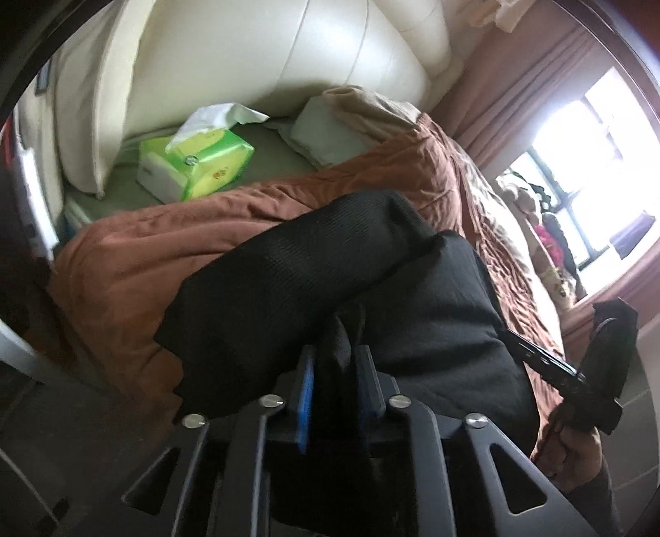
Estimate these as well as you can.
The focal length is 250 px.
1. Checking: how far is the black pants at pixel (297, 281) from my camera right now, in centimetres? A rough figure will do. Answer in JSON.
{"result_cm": 15}
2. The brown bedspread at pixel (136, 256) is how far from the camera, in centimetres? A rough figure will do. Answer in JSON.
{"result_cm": 17}
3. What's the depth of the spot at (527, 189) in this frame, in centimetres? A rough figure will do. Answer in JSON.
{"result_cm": 126}
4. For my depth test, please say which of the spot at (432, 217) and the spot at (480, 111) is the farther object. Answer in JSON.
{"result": "spot at (480, 111)"}
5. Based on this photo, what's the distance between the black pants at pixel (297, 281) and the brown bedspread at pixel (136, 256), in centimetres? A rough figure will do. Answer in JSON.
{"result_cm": 15}
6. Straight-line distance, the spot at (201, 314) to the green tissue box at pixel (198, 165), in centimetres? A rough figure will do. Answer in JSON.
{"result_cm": 18}
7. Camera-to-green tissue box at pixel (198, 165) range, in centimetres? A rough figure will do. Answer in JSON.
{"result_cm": 21}
